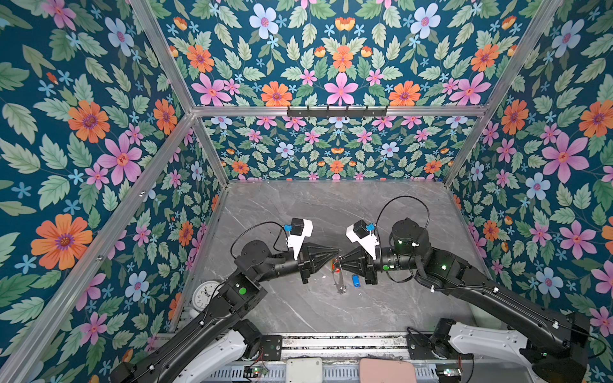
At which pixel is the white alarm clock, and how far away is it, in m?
(206, 291), 0.836 m
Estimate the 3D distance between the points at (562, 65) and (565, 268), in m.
0.584
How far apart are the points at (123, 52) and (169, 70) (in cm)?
16.1
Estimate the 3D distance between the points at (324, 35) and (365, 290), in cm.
88.9
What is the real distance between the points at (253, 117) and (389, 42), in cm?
58.2
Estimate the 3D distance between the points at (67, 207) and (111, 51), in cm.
42.4
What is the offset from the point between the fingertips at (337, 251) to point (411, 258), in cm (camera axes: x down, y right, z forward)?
-0.1, 15.5, -7.5
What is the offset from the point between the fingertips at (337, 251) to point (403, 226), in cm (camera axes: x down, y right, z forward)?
-7.0, 13.9, -7.5
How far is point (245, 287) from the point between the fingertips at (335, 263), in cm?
22.3
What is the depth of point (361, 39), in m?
0.765
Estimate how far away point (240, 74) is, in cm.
84.8
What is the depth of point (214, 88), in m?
0.889
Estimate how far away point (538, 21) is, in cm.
71.5
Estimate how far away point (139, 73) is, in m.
0.710
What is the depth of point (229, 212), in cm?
110.7
